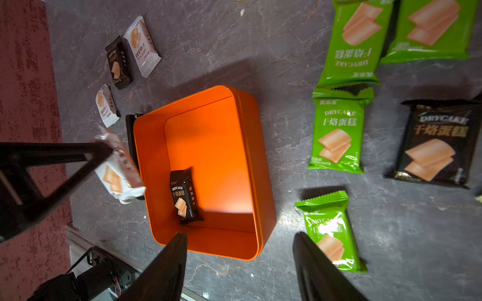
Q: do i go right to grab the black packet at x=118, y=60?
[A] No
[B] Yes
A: [A] No
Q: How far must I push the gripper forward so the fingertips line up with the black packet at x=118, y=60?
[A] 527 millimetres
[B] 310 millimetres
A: [B] 310 millimetres
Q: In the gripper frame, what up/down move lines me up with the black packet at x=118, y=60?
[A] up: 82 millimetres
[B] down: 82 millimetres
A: [A] up: 82 millimetres
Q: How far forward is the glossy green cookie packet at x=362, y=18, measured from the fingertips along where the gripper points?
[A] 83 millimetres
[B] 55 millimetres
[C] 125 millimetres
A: [C] 125 millimetres
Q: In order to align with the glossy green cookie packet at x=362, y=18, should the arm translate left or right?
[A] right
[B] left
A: [A] right
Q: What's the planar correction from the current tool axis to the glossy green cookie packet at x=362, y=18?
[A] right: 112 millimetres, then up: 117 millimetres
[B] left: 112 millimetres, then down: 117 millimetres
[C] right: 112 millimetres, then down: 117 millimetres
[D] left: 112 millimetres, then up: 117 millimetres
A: [A] right: 112 millimetres, then up: 117 millimetres
